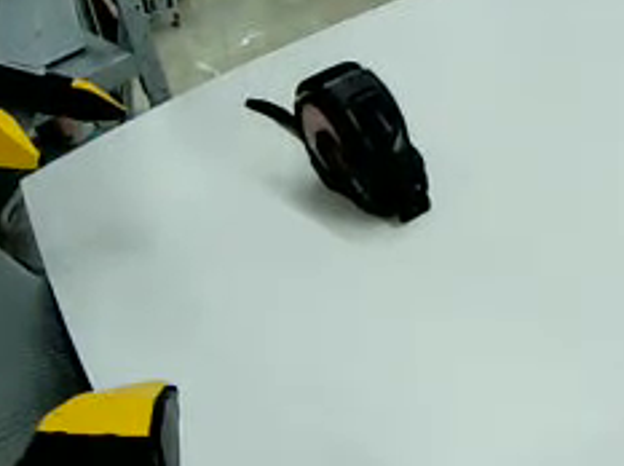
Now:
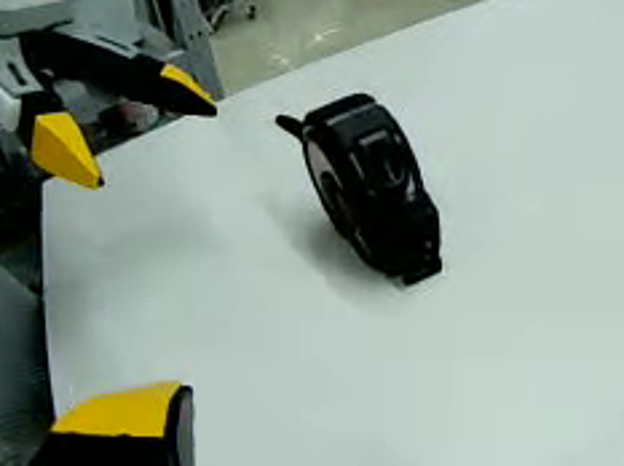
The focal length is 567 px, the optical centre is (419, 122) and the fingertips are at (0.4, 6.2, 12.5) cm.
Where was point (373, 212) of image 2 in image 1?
[369, 161]
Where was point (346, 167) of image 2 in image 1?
[344, 122]
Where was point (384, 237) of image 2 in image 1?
[378, 182]
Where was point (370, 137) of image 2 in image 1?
[364, 95]
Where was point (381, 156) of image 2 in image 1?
[375, 110]
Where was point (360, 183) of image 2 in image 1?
[357, 135]
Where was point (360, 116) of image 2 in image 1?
[351, 79]
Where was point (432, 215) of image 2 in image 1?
[418, 162]
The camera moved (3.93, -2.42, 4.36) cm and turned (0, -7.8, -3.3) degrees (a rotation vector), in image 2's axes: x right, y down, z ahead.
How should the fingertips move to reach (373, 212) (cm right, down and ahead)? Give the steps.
Match in image 1: (369, 161)
Lens distortion: small
Without the rotation = (369, 161) rotated by (0, 7.8, 3.3) degrees = (444, 160)
Disparity in x = 444 - 373 = 71 px
Pixels from centre = 444 - 419 = 25 px
Depth = (focal length × move right - pixels from centre × move ahead) / disparity = (567 × 3.93 - 25 × 4.36) / 71 = (2228.31 - 109) / 71 = 2119.31 / 71 = 29.8 cm
Right of the camera = (x - centre x) × depth / focal length = (373 - 419) × 29.8 / 567 = -2.4 cm
Down from the camera = (y - centre y) × depth / focal length = (212 - 122) × 29.8 / 567 = 4.7 cm
From the fingertips = (right, down, depth) - fingertips = (-2.4, 4.7, 29.8) - (0.4, 6.2, 12.5) = (-2.8, -1.5, 17.3) cm
Between the fingers? no
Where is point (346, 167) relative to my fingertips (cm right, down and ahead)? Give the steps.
Match in image 1: (344, 122)
Lens distortion: small
Without the rotation = (344, 122) rotated by (0, 7.8, 3.3) degrees = (422, 120)
Disparity in x = 422 - 346 = 76 px
Pixels from centre = 422 - 419 = 3 px
Depth = (focal length × move right - pixels from centre × move ahead) / disparity = (567 × 3.93 - 3 × 4.36) / 76 = (2228.31 - 13.08) / 76 = 2215.23 / 76 = 29.1 cm
Right of the camera = (x - centre x) × depth / focal length = (346 - 419) × 29.1 / 567 = -3.7 cm
Down from the camera = (y - centre y) × depth / focal length = (167 - 122) × 29.1 / 567 = 2.3 cm
From the fingertips = (right, down, depth) - fingertips = (-3.7, 2.3, 29.1) - (0.4, 6.2, 12.5) = (-4.1, -3.9, 16.6) cm
Between the fingers? no
